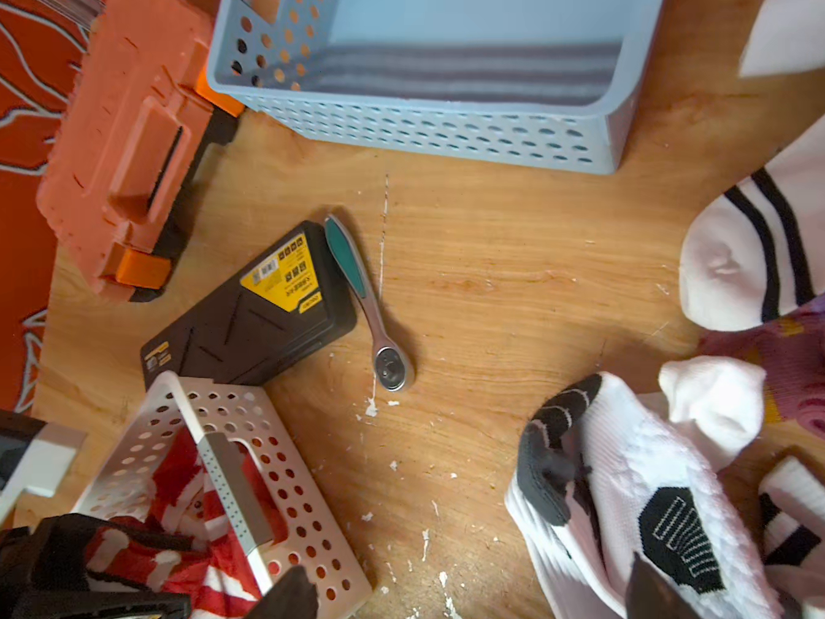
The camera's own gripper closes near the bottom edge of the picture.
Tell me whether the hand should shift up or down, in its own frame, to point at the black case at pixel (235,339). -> Down.
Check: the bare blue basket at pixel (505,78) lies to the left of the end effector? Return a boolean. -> False
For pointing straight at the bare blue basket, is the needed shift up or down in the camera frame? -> Up.
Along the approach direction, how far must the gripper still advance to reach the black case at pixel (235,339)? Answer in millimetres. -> About 260 millimetres.
